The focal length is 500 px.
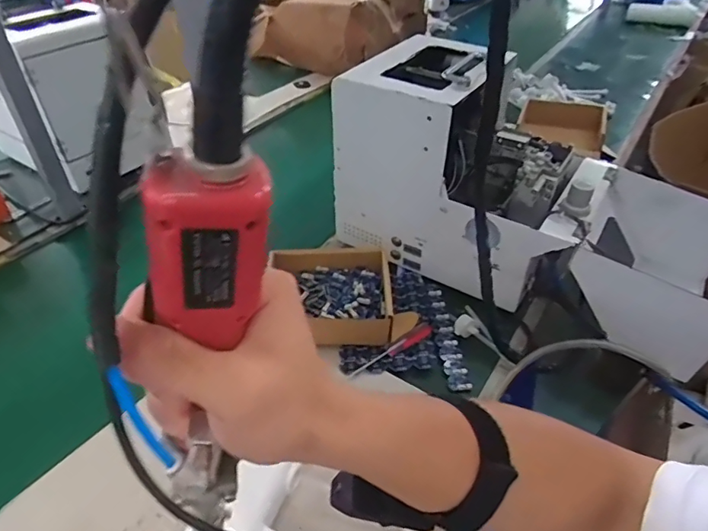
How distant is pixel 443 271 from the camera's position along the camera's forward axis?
72.2 centimetres

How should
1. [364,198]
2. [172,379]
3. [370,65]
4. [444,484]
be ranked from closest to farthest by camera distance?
[172,379] < [444,484] < [370,65] < [364,198]

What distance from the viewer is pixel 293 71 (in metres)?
1.42

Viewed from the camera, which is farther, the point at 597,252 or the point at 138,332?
the point at 597,252

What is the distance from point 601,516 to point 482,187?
0.49 metres

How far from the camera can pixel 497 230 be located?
625 millimetres

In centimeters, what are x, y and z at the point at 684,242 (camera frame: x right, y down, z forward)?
(48.6, -3.4, 73.5)

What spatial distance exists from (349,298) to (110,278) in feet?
1.65

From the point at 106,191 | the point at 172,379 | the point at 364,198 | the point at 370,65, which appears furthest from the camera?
the point at 364,198

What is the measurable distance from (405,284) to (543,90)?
0.88 meters

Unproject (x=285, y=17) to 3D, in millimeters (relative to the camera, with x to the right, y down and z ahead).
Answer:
(-175, -635, 1279)

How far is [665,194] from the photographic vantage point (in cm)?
69.9

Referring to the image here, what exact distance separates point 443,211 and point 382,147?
11.4 cm

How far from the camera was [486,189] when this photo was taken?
2.340 ft

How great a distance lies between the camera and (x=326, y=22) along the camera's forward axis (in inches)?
49.48

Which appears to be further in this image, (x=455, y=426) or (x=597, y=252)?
(x=597, y=252)

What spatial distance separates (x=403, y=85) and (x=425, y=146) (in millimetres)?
78

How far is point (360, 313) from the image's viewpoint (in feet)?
2.12

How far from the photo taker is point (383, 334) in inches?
24.69

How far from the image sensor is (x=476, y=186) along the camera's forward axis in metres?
0.72

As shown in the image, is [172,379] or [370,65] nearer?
[172,379]

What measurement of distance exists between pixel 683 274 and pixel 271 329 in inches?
30.86

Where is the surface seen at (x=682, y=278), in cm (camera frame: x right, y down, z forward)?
(51.1, 2.1, 77.7)
